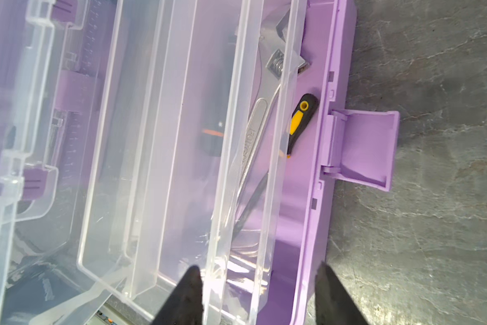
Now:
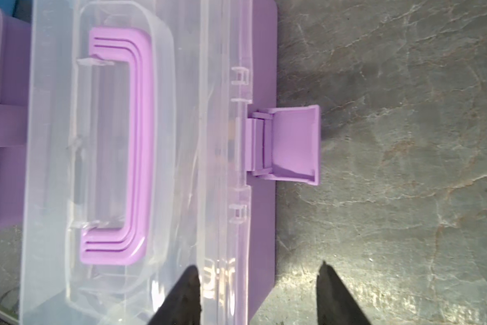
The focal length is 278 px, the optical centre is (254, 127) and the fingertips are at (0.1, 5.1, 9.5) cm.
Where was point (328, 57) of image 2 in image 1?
[407, 67]
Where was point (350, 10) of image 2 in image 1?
[436, 22]
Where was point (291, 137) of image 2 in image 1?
[366, 141]
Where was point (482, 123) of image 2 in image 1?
out of view
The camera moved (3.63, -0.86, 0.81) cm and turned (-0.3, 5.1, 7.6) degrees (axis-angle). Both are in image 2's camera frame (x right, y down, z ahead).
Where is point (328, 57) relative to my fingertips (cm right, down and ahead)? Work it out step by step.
In image 1: (407, 67)
Lens distortion: small
Corrected for the turn = (407, 67) rotated by (0.3, -5.1, -7.6) degrees = (368, 51)
Disparity in x = 368 − 328 = 40 px
Pixels from centre = 368 − 254 = 114 px
Depth = (focal length × move right − pixels from centre × move ahead) ÷ disparity = (278 × 3.63 − 114 × 0.81) ÷ 40 = (1009.14 − 92.34) ÷ 40 = 916.8 ÷ 40 = 22.9 cm
Right of the camera ≈ 6.1 cm
Down from the camera ≈ -5.3 cm
From the fingertips = (right, down, depth) − fingertips = (6.1, -5.3, 22.9) − (0.1, 5.1, 9.5) = (6.0, -10.4, 13.4) cm
Would closing now pinch that exact spot? no
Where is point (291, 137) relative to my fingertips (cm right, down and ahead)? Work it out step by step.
In image 1: (366, 141)
Lens distortion: small
Corrected for the turn = (366, 141) rotated by (0.3, -5.1, -7.6) degrees = (339, 126)
Disparity in x = 339 − 291 = 48 px
Pixels from centre = 339 − 254 = 85 px
Depth = (focal length × move right − pixels from centre × move ahead) ÷ disparity = (278 × 3.63 − 85 × 0.81) ÷ 48 = (1009.14 − 68.85) ÷ 48 = 940.29 ÷ 48 = 19.6 cm
Right of the camera = (x − centre x) × depth ÷ focal length = (291 − 254) × 19.6 ÷ 278 = 2.6 cm
Down from the camera = (y − centre y) × depth ÷ focal length = (137 − 127) × 19.6 ÷ 278 = 0.7 cm
From the fingertips = (right, down, depth) − fingertips = (2.6, 0.7, 19.6) − (0.1, 5.1, 9.5) = (2.5, -4.4, 10.1) cm
Would closing now pinch that exact spot? no
